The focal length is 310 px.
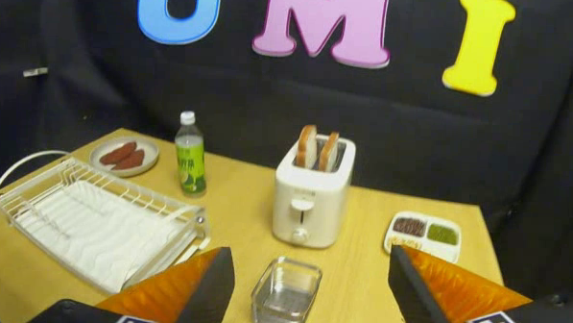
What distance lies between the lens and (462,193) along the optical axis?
857mm

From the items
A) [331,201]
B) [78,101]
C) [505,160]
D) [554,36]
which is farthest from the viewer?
[78,101]

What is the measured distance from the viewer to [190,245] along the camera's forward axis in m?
0.526

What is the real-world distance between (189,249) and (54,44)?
0.998 meters

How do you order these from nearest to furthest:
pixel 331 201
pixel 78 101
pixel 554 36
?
pixel 331 201 → pixel 554 36 → pixel 78 101

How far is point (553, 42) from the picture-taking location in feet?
1.867

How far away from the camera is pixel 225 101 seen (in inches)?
34.66

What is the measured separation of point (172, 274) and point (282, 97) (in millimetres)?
761

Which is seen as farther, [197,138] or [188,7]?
[188,7]

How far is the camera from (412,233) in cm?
56.0

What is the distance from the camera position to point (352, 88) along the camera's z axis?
30.62 inches

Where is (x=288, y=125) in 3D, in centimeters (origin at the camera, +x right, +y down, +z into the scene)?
(0.5, -11.4, 87.2)

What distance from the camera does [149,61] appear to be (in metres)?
0.877

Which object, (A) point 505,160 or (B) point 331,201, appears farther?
(A) point 505,160

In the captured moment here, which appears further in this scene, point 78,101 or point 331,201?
point 78,101

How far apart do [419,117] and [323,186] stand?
44.0 centimetres

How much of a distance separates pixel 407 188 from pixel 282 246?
1.630ft

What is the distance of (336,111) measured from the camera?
0.819 metres

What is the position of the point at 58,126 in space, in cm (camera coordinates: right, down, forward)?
(-88.9, -12.2, 97.5)

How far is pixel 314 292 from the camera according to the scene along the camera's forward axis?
412mm

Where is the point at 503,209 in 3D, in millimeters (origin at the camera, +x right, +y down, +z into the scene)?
(709, 204, 856)

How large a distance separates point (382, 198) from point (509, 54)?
21.73 inches

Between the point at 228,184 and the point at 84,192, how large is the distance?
0.350 meters
